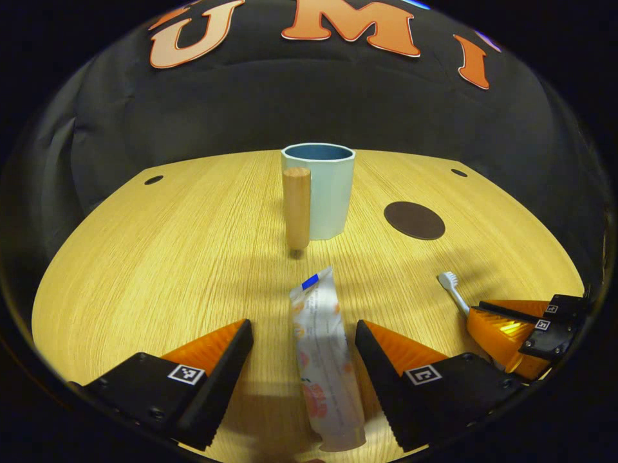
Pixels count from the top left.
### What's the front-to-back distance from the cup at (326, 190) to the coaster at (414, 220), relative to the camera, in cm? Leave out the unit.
8.3

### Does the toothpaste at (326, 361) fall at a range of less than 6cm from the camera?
no

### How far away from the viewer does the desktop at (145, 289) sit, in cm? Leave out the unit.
17.4

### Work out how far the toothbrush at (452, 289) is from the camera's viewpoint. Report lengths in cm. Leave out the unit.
17.8

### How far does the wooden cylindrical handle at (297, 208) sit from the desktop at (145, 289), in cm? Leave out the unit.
20.6

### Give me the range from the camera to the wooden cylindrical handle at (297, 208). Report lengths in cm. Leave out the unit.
18.2

